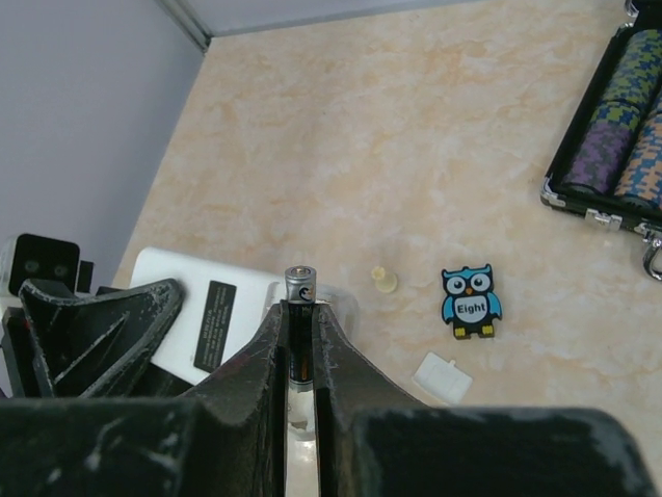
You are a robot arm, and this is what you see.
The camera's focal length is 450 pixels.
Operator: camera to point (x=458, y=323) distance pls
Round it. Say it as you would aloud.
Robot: forty-three centimetres
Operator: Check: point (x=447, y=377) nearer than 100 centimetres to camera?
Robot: yes
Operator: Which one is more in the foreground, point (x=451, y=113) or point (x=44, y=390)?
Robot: point (x=44, y=390)
